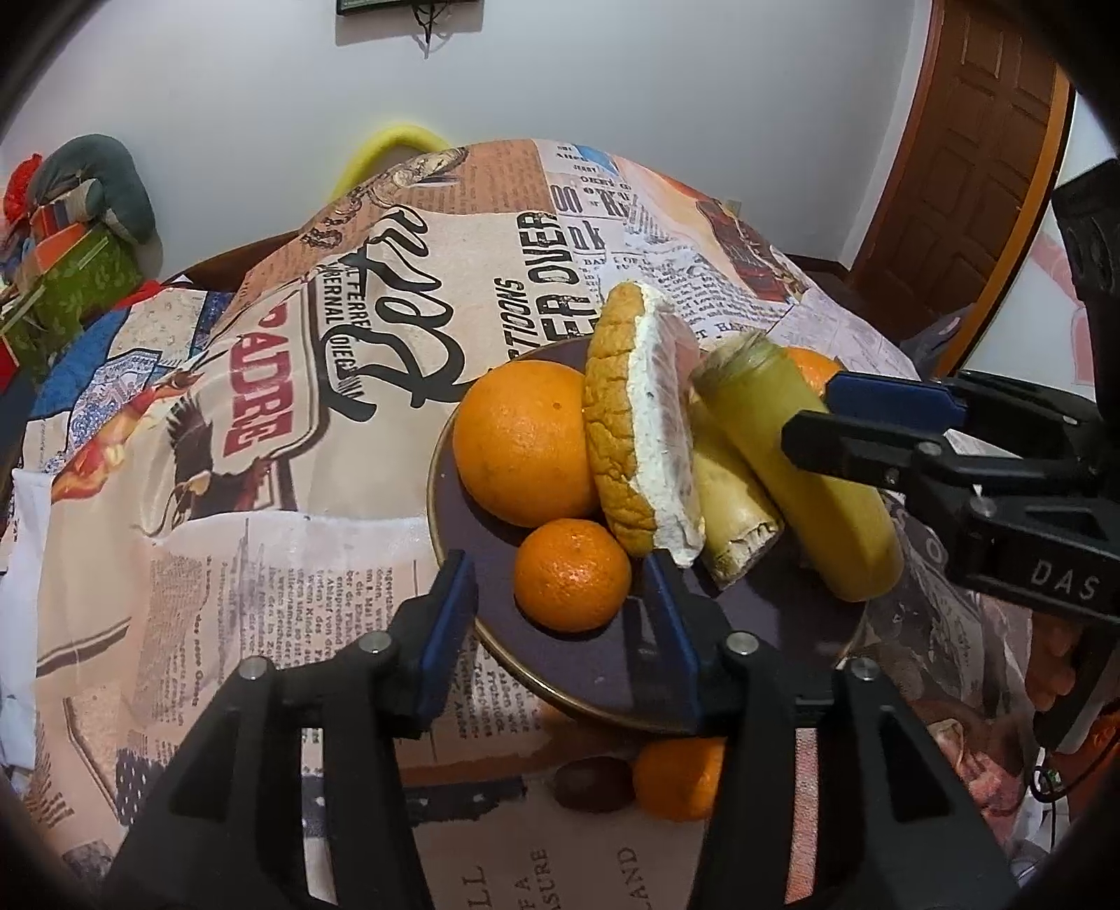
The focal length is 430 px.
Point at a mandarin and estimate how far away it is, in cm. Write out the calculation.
Location: (569, 567)
Edges: (513, 576), (631, 576)
Span in pixels = 631 - 513 = 118 px
True span ~ 3.6 cm
Depth = focal length * true span / span in pixels = 430 * 3.6 / 118 = 13.1 cm
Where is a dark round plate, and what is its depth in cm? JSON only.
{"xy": [604, 674], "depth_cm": 12.3}
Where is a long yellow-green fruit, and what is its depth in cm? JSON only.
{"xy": [748, 383], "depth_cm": 13.1}
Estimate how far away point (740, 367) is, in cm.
13.1
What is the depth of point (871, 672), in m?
0.060
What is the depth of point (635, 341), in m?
0.135
